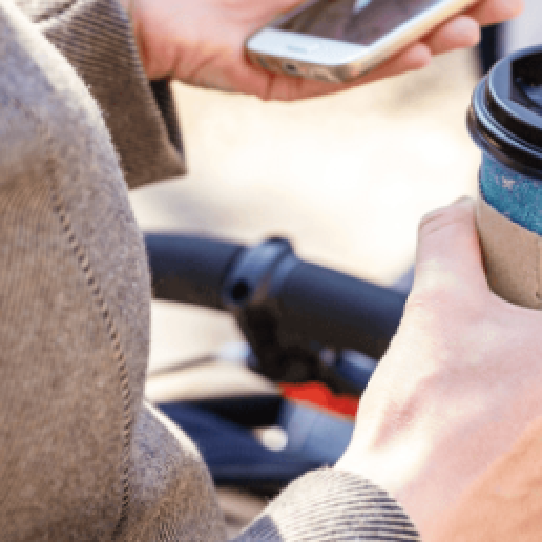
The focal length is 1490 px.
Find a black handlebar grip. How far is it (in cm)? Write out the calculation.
Location: (309, 301)
Opposite edges: (227, 280), (398, 326)
Size in pixels = √((398 - 227)² + (326 - 280)²) = 177 px
True size ≈ 7.4 cm
Distance from the camera = focal length × true size / size in pixels = 1490 × 7.4 / 177 = 62.3 cm
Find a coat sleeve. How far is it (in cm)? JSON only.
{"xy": [95, 43], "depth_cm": 56.9}
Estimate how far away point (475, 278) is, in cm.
46.2
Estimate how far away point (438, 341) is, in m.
0.454
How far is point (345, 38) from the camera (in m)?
0.629
